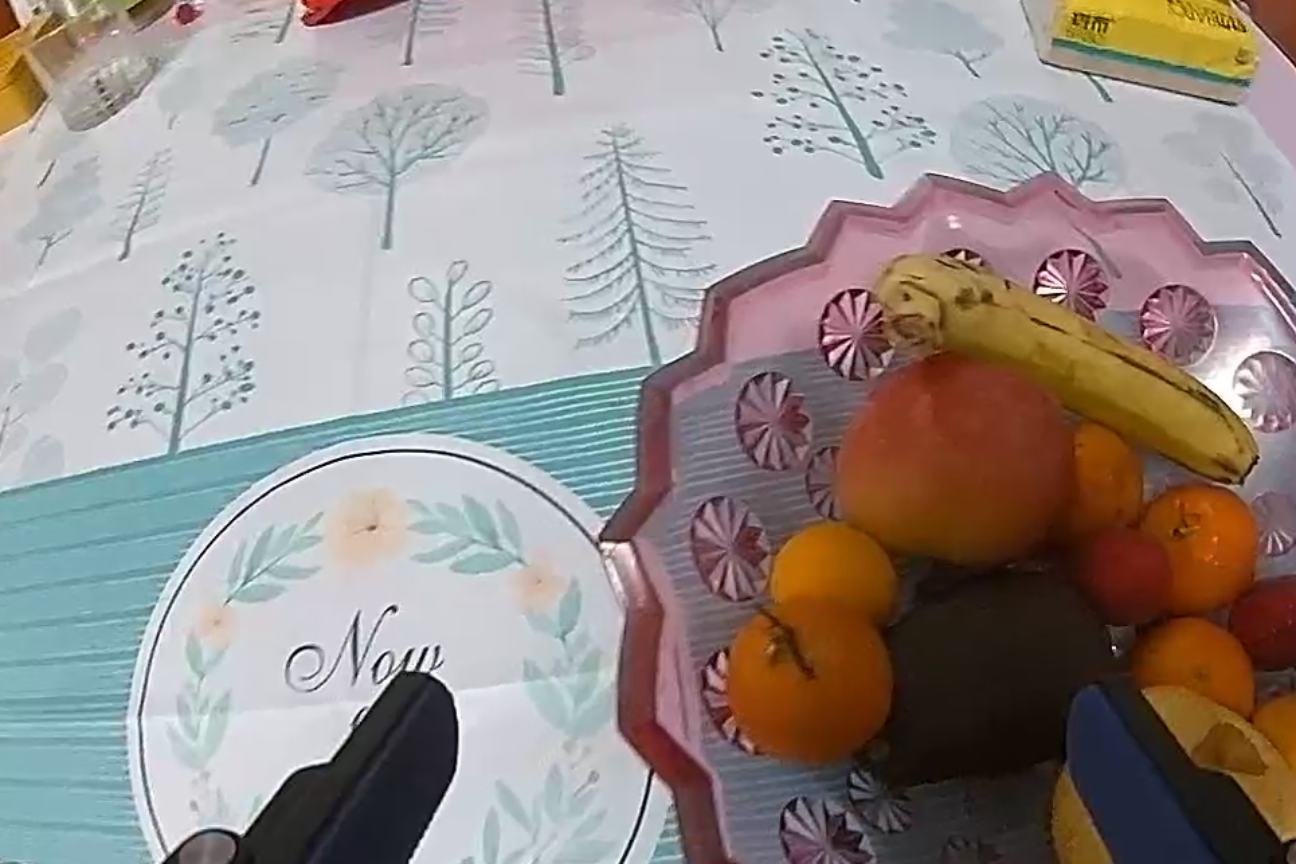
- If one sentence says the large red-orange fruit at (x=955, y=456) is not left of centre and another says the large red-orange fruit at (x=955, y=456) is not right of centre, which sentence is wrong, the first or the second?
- The second.
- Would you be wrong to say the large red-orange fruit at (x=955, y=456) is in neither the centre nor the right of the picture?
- Yes.
